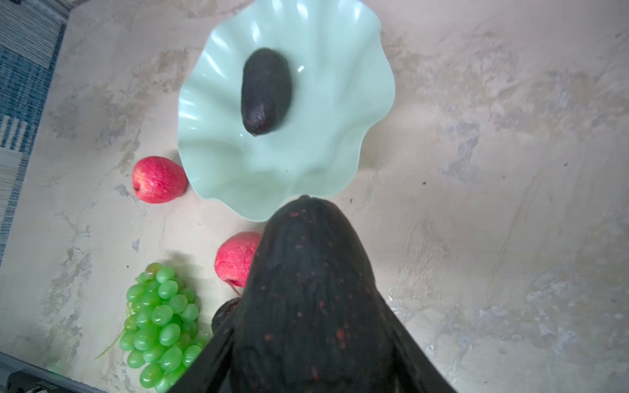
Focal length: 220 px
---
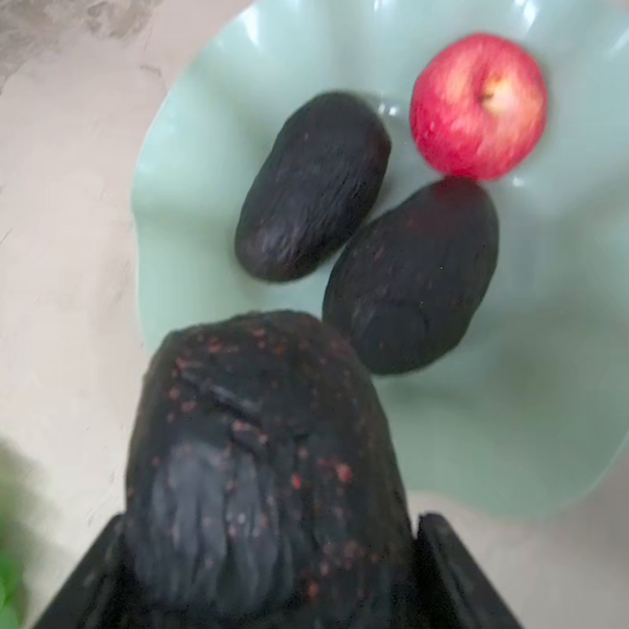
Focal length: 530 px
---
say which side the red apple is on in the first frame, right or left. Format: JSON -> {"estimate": "left"}
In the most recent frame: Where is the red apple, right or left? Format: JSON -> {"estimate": "right"}
